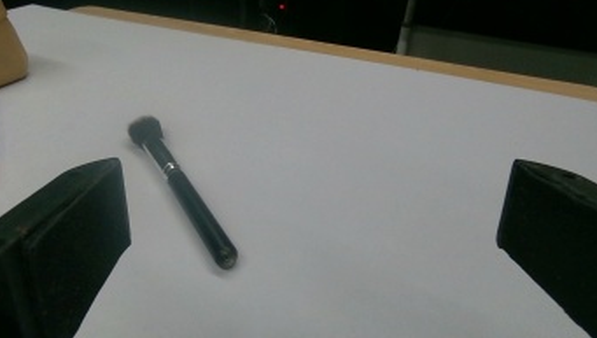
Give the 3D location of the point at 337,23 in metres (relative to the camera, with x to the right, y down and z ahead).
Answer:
(0.168, -0.639, 1.659)

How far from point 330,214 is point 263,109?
0.437ft

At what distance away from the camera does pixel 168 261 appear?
0.186 meters

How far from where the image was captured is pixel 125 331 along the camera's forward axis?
0.156 metres

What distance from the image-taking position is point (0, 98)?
1.044 ft

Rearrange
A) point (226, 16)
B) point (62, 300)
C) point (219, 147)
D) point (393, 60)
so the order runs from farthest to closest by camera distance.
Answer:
point (226, 16) > point (393, 60) > point (219, 147) > point (62, 300)

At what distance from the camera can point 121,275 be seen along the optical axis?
0.178 metres

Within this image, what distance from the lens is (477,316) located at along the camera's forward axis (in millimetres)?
172

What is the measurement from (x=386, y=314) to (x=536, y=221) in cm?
10.1

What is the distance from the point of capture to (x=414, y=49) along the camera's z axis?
62.95 inches

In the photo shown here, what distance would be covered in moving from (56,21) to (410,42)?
1.389 metres

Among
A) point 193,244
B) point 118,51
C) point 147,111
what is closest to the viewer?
point 193,244

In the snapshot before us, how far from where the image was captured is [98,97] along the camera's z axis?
0.328 meters

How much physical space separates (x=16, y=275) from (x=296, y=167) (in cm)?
20.5

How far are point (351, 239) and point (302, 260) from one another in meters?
0.030

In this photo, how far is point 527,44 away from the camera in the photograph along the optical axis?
1422 mm

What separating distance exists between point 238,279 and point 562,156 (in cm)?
24.3

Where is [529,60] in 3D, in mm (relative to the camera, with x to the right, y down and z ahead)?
(860, -406, 1446)

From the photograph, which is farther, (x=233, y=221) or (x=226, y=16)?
(x=226, y=16)

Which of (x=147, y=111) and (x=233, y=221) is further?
(x=147, y=111)

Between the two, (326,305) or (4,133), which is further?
(4,133)

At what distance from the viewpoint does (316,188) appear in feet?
0.776

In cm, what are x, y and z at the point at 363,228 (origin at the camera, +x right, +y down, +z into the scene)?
(3.5, 3.2, 21.1)
